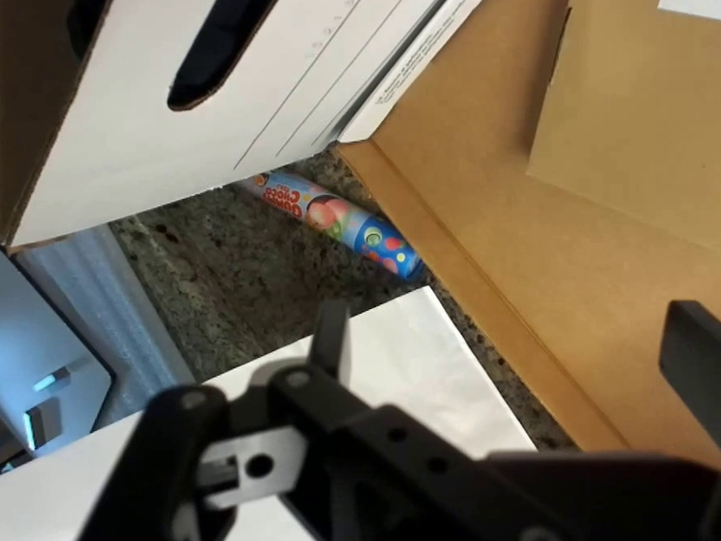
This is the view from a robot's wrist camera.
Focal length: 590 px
estimated 3D distance, the colourful tube located at (339,224) to the surface at (229,445):
384 mm.
farther from viewpoint the surface at (345,491) vs the surface at (301,306):
The surface at (301,306).
estimated depth of the surface at (239,182):
535 mm.
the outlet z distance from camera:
Not in view.
shallow brown tray pixel:
(566,260)
speckled stone counter position in the image:
(216,285)
